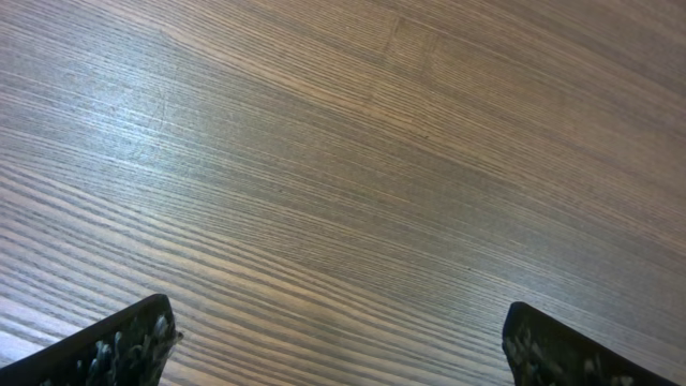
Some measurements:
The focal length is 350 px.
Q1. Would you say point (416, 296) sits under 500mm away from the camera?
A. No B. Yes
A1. B. Yes

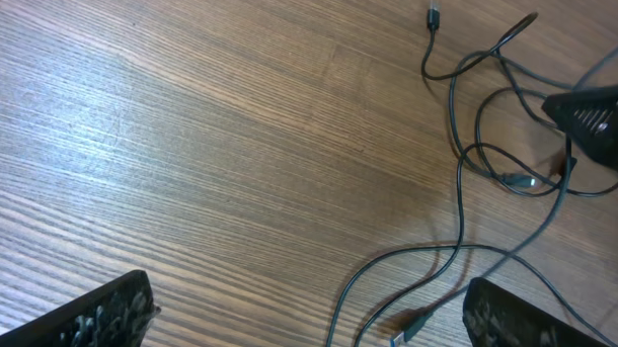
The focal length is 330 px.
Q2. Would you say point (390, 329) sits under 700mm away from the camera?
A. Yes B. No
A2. A. Yes

